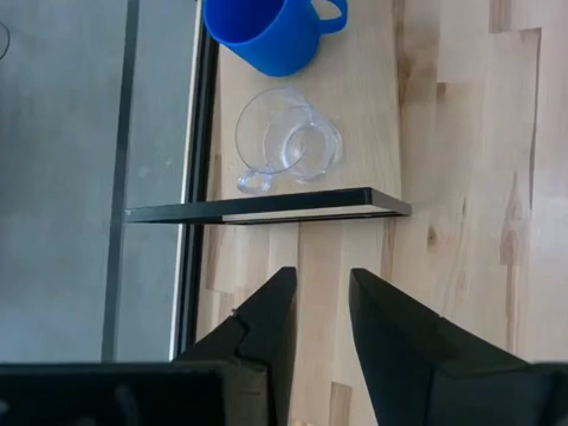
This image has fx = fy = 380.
The blue mug — left of the gripper or not?
Yes.

How far forward along the gripper's pointing direction does the blue mug sit relative to the gripper's fingertips? Measure in inches.
9.9

How much should the hand move up or down, in its own frame, to line up with the blue mug? Measure in inches.
up 3.7

